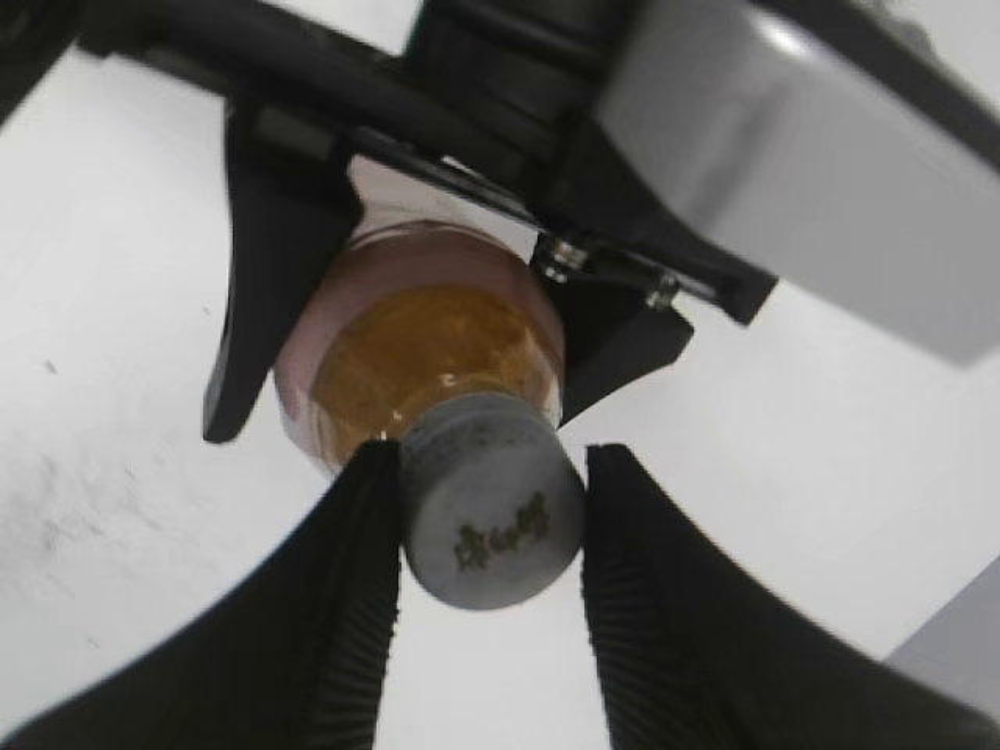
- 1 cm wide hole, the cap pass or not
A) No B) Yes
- A
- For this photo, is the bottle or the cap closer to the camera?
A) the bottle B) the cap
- B
